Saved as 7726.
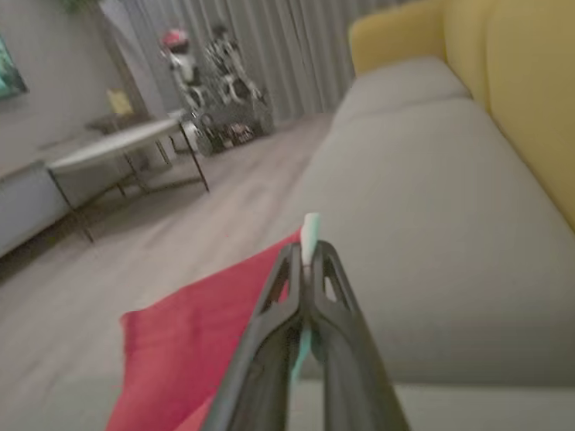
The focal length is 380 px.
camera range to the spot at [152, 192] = 8.9 feet
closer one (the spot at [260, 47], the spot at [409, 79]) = the spot at [409, 79]
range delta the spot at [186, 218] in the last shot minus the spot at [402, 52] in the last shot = -1.3 feet
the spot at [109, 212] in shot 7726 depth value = 8.7 feet
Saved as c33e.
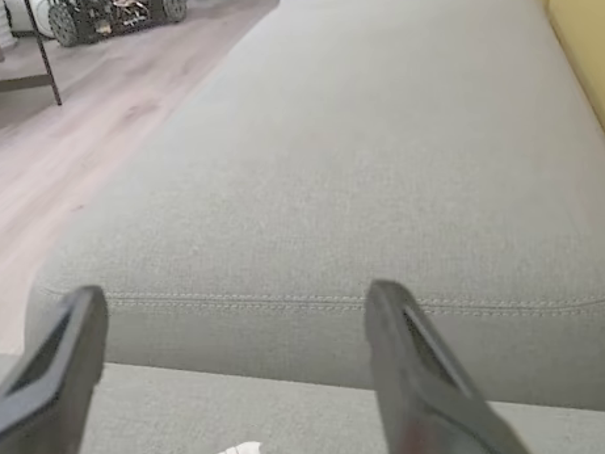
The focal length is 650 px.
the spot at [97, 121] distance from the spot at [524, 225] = 5.7 feet
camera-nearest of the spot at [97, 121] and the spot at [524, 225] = the spot at [524, 225]
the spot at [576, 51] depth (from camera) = 3.2 feet
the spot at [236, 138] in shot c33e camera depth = 2.4 feet
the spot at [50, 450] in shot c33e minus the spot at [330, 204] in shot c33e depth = -1.7 feet
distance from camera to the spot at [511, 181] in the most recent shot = 2.0 feet
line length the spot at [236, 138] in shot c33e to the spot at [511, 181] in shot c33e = 1.0 feet
